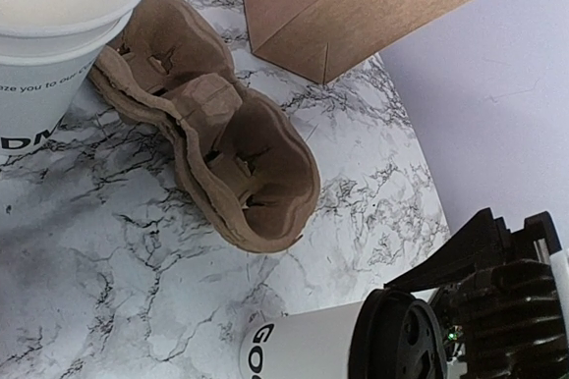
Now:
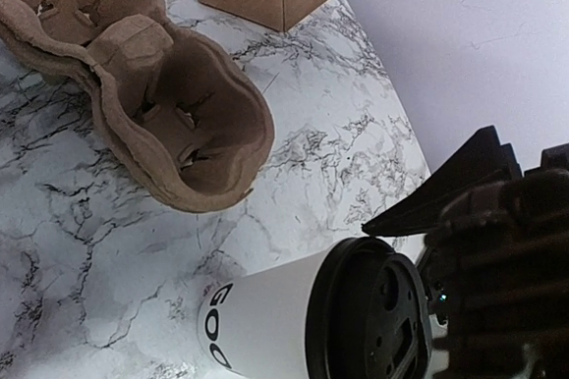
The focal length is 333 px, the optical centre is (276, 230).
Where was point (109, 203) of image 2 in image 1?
[176, 237]
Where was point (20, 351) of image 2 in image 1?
[90, 359]
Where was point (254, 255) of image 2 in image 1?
[291, 290]
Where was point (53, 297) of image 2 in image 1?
[124, 315]
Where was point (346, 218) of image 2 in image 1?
[369, 260]
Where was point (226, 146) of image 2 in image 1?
[279, 196]
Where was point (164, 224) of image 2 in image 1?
[221, 258]
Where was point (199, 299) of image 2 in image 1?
[245, 325]
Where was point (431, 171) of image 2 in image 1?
[447, 216]
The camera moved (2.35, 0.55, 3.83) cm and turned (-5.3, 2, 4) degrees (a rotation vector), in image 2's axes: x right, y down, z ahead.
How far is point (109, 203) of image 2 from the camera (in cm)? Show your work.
Match in image 1: (176, 237)
Lens distortion: too large to triangulate
Depth by eye: about 18.5 cm
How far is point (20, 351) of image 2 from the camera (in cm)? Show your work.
Match in image 1: (90, 359)
Lens distortion: too large to triangulate
Depth by eye: about 13.2 cm
